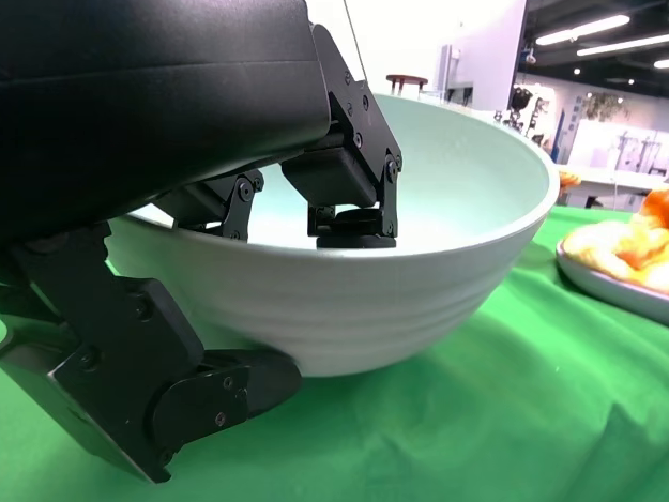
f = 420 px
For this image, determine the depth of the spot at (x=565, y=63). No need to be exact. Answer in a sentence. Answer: The range from the camera to the spot at (x=565, y=63) is 4.44 m.
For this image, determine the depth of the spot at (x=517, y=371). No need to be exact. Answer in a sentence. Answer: The range from the camera to the spot at (x=517, y=371) is 0.21 m.
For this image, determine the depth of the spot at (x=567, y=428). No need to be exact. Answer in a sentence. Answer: The range from the camera to the spot at (x=567, y=428) is 0.17 m.
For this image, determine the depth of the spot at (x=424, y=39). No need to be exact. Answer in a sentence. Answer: The range from the camera to the spot at (x=424, y=39) is 1.97 m.
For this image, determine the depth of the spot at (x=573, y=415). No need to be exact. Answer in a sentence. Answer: The range from the camera to the spot at (x=573, y=415) is 0.18 m.
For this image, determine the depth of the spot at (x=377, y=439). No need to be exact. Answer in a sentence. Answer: The range from the camera to the spot at (x=377, y=439) is 0.16 m.
